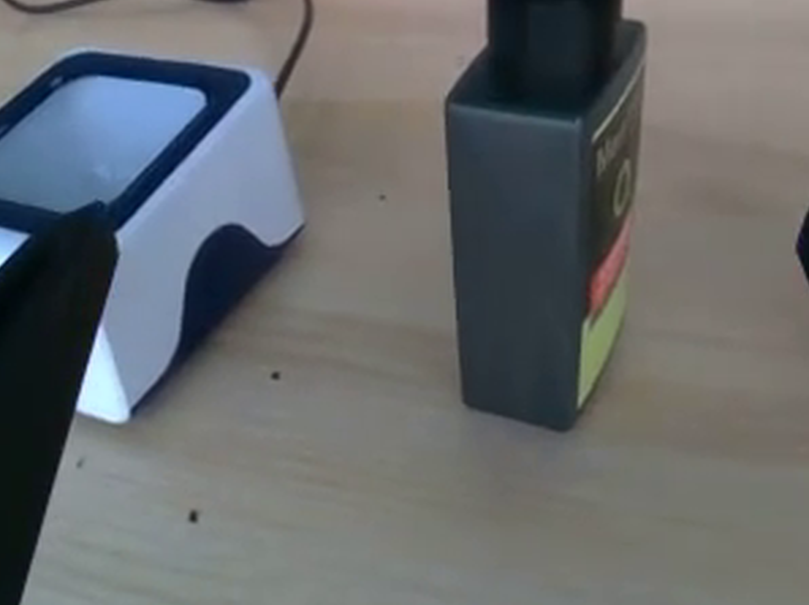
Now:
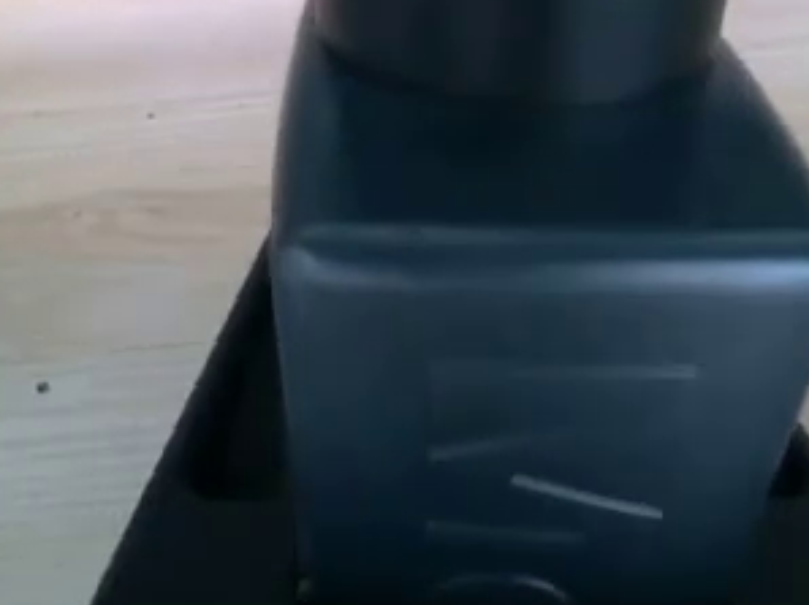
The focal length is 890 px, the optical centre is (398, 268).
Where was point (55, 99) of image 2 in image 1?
[400, 36]
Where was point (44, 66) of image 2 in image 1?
[395, 13]
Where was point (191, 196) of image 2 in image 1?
hidden
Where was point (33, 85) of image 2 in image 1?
[387, 25]
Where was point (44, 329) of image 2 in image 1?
[384, 169]
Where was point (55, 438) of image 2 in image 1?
[385, 221]
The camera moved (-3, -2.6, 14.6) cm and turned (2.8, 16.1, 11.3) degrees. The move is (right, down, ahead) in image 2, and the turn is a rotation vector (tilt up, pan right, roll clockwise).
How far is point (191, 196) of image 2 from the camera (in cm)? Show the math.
In image 1: hidden, so can't triangulate
Depth ≈ 25.7 cm
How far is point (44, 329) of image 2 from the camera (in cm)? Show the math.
In image 1: (384, 169)
Lens distortion: small
Corrected for the turn = (384, 169) rotated by (-2.8, -16.1, -11.3) degrees = (112, 239)
Disparity in y = 239 - 329 = -90 px
Pixels from centre = 239 - 268 = -29 px
Depth = (focal length × move down - pixels from centre × move ahead) / disparity = (890 × (-2.6) - (-29) × 14.6) / (-90) = (-2314 - (-423.4)) / (-90) = -1890.6 / (-90) = 21.0 cm
